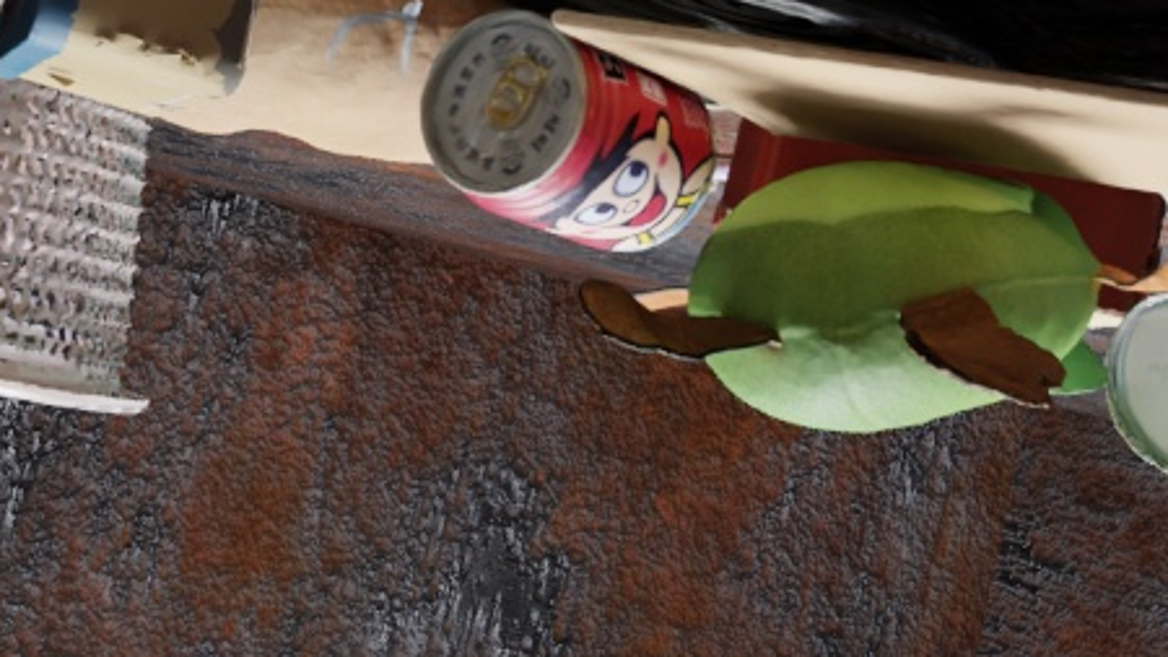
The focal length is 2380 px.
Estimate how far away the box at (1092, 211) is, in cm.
95.0
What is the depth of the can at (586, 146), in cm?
77.9
